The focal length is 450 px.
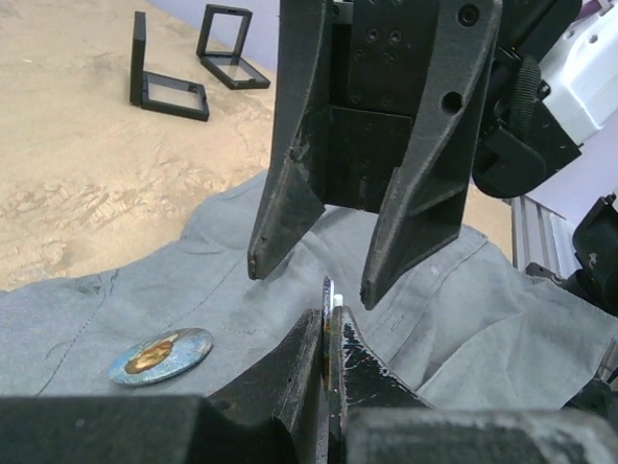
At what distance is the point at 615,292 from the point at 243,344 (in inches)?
12.64

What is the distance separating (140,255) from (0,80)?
0.240 metres

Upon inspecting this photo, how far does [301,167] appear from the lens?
18.5 centimetres

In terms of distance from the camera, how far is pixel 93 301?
0.297 m

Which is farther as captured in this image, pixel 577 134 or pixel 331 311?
pixel 577 134

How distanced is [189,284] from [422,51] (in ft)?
0.734

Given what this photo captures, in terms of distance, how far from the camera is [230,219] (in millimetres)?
378

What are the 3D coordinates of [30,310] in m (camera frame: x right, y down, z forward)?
(-0.164, 0.047, 0.279)

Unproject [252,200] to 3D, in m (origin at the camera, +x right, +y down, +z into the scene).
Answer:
(-0.049, -0.028, 0.404)

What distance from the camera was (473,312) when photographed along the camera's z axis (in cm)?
41.5

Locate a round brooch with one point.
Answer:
(328, 297)

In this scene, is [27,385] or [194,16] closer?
[27,385]

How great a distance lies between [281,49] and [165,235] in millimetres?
219

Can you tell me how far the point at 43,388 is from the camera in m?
0.248

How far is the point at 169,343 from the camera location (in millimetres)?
286

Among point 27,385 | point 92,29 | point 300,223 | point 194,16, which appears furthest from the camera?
point 194,16

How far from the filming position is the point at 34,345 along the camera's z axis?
26.4 centimetres

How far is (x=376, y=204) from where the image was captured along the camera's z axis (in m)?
0.220
